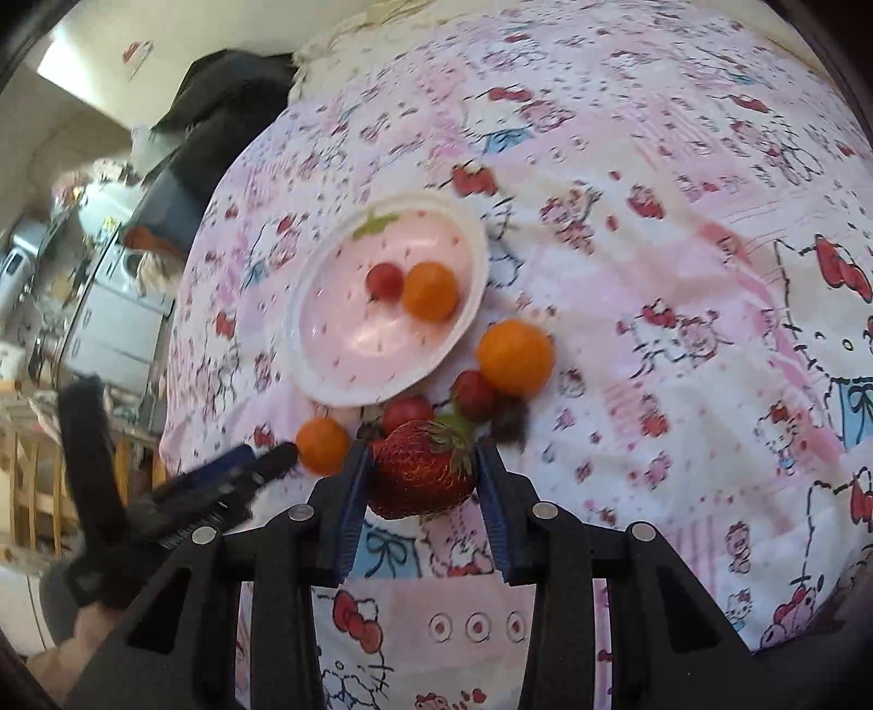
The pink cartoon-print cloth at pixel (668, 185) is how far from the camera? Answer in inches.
6.3
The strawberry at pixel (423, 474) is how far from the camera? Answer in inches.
3.9
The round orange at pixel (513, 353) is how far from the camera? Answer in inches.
6.8
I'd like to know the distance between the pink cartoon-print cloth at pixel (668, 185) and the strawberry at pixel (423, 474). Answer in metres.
0.238
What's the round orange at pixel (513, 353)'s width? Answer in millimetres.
43
